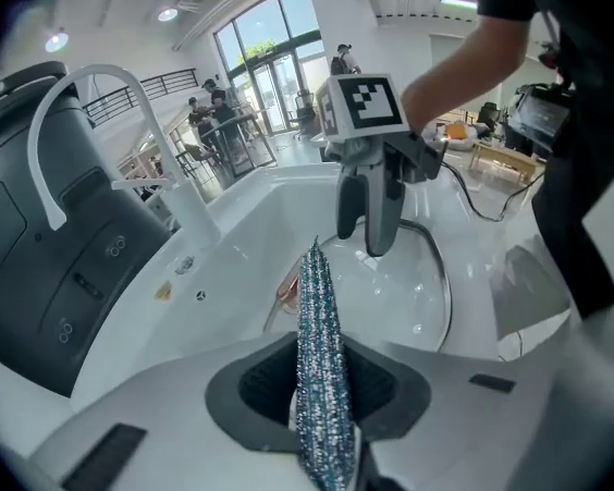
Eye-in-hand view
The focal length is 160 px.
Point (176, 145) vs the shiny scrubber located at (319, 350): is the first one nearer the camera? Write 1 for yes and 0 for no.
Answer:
0
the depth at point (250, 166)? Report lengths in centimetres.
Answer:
267
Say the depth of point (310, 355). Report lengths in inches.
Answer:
3
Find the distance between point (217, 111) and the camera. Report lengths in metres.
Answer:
2.52
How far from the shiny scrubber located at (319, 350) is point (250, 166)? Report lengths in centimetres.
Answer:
315
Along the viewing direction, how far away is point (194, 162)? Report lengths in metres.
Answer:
2.98
